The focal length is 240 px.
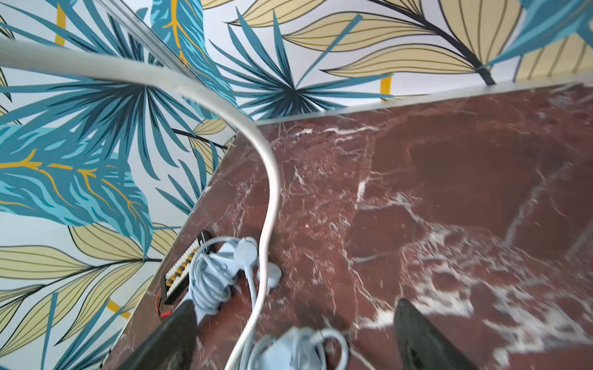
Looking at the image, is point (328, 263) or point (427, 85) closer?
point (328, 263)

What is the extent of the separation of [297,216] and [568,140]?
1.134 feet

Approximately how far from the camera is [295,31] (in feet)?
1.383

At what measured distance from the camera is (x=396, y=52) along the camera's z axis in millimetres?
376

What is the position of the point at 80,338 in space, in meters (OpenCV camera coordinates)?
(-0.517, 0.342, 0.571)

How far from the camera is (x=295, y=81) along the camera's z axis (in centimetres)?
52.7

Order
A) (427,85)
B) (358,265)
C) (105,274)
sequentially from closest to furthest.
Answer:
(358,265) → (427,85) → (105,274)

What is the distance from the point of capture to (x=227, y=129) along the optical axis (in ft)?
2.624

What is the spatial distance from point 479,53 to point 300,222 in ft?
1.147

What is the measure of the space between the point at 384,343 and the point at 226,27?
1.867 ft

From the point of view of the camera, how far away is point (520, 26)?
0.287 meters

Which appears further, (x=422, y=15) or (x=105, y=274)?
(x=105, y=274)

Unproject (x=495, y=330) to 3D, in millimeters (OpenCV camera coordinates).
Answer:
(178, 121, 220)

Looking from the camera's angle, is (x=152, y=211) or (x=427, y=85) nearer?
(x=427, y=85)

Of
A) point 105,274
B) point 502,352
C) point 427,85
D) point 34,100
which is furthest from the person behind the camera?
point 105,274

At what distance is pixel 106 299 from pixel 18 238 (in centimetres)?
22.5

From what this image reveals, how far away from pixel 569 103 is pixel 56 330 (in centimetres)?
97.6

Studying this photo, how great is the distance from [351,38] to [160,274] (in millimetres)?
637

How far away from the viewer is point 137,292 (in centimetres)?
64.9

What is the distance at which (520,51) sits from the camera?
1.005ft

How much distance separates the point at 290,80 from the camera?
0.528 metres

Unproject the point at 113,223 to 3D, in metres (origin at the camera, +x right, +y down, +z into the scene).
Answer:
(-0.462, 0.089, 0.595)

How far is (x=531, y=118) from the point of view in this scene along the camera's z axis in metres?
0.285
